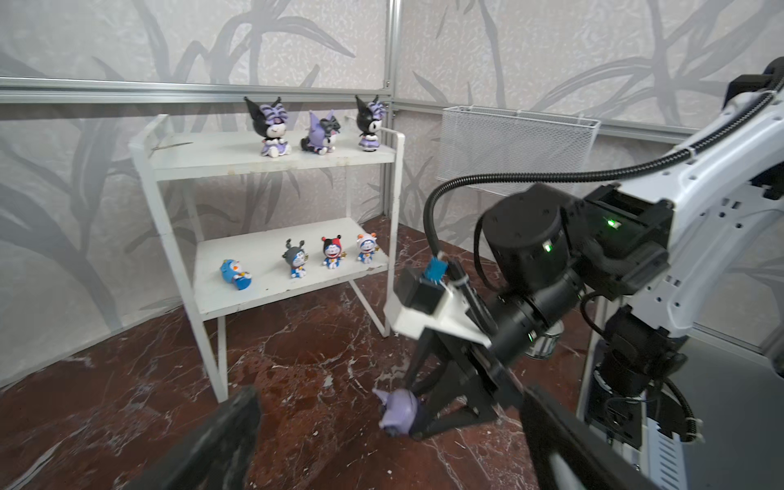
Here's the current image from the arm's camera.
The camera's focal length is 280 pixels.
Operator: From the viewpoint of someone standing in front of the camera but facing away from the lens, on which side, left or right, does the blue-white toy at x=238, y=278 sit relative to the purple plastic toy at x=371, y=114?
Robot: left
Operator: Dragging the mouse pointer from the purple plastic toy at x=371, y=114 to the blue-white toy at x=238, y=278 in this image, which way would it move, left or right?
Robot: left
